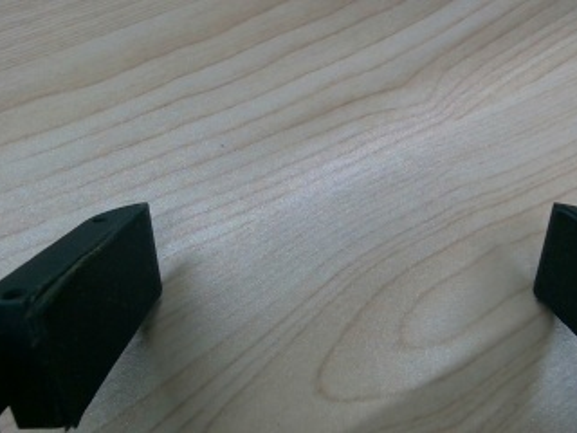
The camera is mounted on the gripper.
how about the spot at (457, 359), is it farther than 3 inches from the camera
Yes.
What's the distance to the spot at (406, 374) from the camera position? Round it. Tell me briefly.
Looks like 4 inches.
How much distance separates the camera from the spot at (480, 38)? Round it. Tell me briefly.
It's 6 inches away.
Given the spot at (105, 257) and the spot at (491, 85), return the one farther from the camera. Tell me briefly.
The spot at (491, 85).
How far into the scene is the spot at (105, 276), counting from the camera? Round it. Tell me briefly.
I'd estimate 3 inches.
How far is the spot at (89, 170) to the spot at (406, 374)? Round it. Tell me briefly.
Looks like 5 inches.
Tell me the distance from the viewpoint to the spot at (89, 170). Round it. Tell me briefly.
Close to 6 inches.
